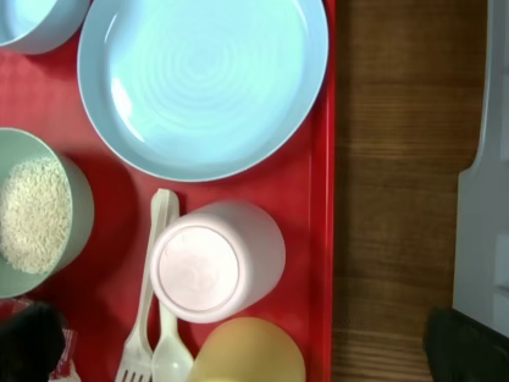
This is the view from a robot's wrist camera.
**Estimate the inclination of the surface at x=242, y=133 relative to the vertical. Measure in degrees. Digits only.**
86

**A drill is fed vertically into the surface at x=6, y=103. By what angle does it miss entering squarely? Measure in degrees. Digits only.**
1

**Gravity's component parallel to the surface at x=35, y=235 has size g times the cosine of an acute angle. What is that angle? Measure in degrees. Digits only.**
87

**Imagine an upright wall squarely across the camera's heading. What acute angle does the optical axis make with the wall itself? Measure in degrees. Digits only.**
11

